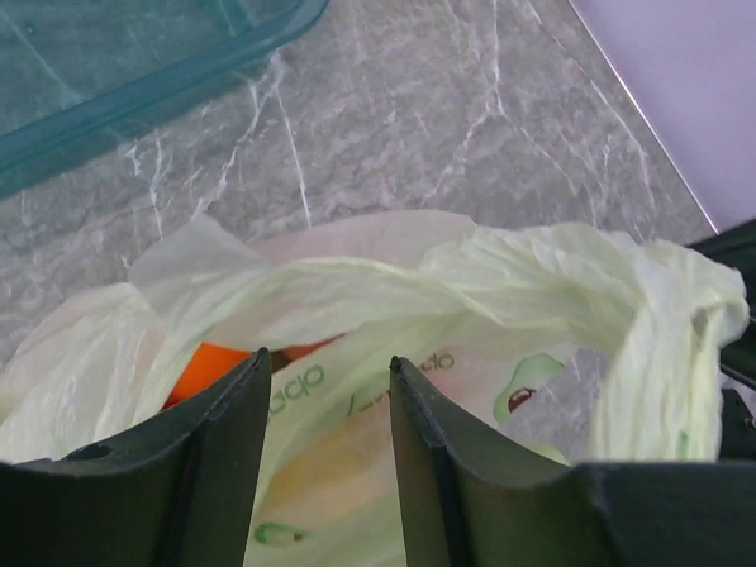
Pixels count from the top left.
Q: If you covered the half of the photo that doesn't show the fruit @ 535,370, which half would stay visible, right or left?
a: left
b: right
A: b
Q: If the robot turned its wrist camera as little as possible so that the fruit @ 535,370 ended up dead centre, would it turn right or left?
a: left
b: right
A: b
